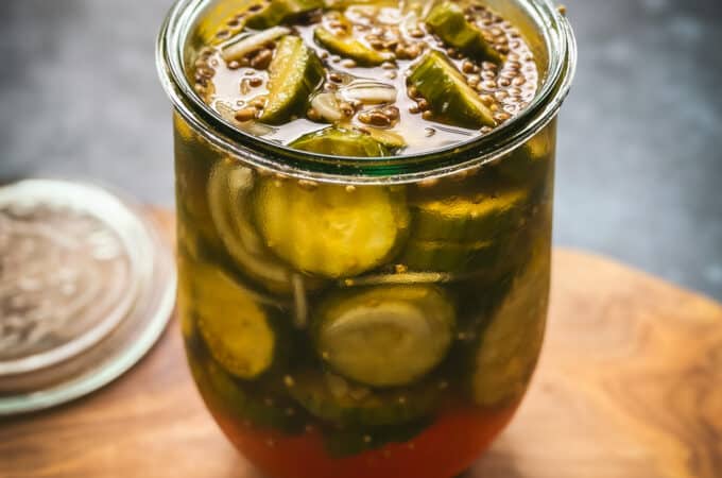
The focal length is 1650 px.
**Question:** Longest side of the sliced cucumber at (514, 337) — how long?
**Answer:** 4.4 cm.

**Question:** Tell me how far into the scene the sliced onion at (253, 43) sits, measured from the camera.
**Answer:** 41.5 cm.

